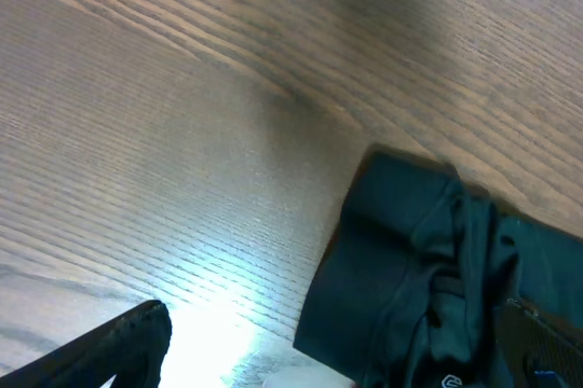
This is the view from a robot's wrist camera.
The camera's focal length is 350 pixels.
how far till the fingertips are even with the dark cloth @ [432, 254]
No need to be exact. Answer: Approx. 16 centimeters.
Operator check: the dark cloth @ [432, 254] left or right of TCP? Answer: Right.
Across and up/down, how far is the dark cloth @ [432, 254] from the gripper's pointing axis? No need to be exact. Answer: 8 centimeters right and 10 centimeters down.
